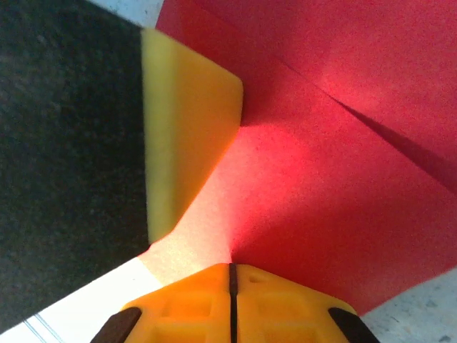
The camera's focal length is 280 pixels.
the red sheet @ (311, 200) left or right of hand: Right.
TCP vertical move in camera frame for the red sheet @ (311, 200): Up.
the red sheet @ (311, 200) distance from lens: 7.2 centimetres.
